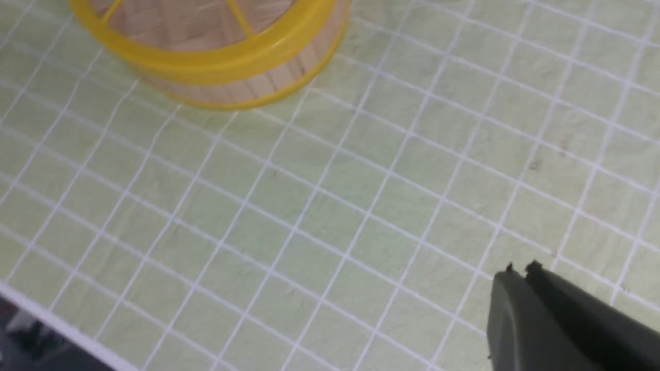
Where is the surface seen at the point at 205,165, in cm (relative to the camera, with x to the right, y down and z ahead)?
(-11.7, -2.5, 40.7)

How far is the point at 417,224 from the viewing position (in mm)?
381

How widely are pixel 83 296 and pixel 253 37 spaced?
0.833 feet

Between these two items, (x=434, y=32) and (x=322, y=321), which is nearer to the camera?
(x=322, y=321)

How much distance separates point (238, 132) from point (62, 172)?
161 mm

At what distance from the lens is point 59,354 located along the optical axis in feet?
1.248

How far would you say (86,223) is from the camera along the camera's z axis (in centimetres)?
40.4

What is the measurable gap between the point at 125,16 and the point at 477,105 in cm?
29.3

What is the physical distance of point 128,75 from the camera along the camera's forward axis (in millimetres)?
433

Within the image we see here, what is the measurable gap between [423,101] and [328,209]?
12.5cm

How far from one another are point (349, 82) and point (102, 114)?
22.5 centimetres

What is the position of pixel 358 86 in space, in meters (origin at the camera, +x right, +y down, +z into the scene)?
(0.016, -0.095, 0.413)

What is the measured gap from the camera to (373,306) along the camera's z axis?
1.214ft

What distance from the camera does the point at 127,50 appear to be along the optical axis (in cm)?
35.8

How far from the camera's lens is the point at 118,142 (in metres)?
0.418

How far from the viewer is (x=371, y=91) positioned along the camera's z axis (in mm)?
411

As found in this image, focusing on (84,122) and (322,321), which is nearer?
(322,321)

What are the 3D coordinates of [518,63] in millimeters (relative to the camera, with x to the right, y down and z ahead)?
(154, -113, 406)

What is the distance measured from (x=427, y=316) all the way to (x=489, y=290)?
53mm

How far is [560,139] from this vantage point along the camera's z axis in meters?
0.387
